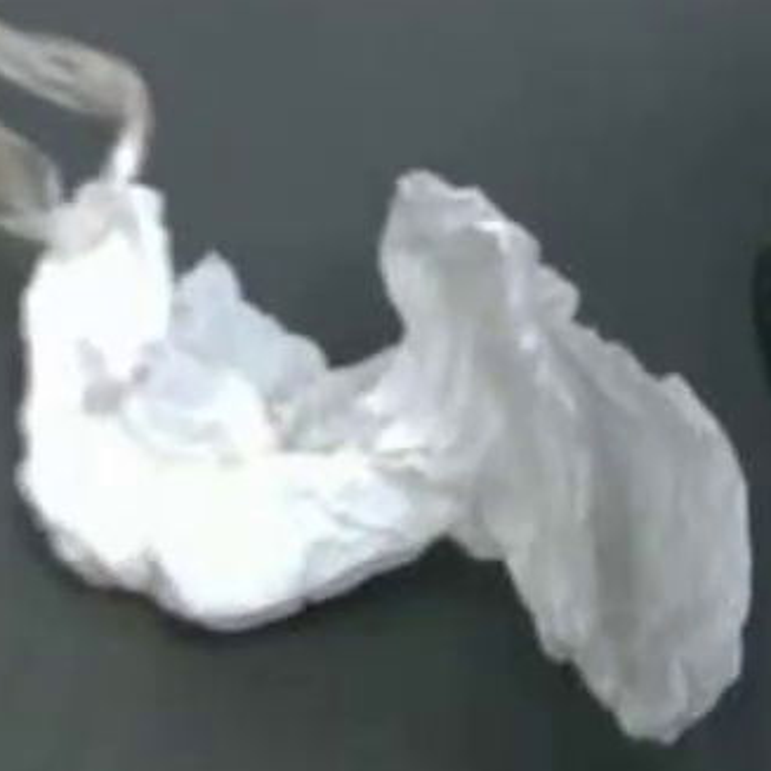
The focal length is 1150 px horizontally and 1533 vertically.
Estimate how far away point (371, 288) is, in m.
0.22
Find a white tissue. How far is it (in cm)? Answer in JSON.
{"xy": [215, 475], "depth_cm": 17.9}
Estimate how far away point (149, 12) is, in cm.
27.7
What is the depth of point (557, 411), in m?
0.16
